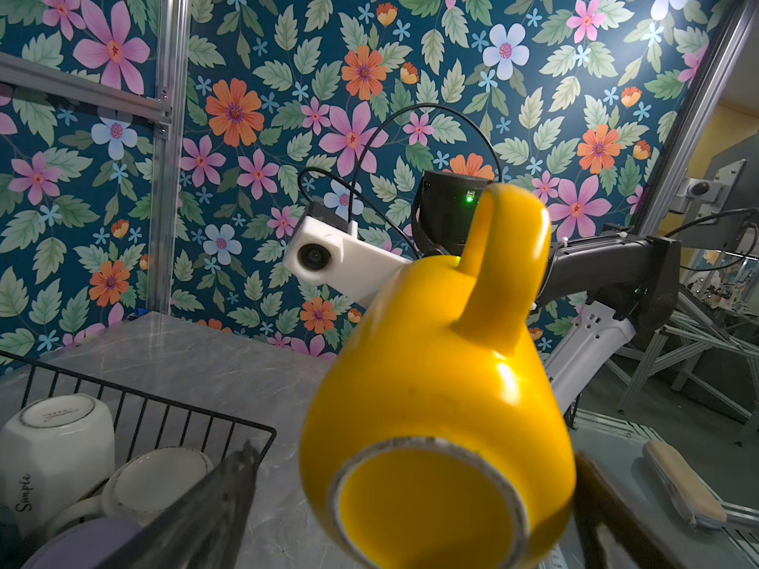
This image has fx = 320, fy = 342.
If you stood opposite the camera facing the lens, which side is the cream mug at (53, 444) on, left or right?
right
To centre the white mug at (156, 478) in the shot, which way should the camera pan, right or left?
left
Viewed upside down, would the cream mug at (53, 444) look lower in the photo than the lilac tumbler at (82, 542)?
yes
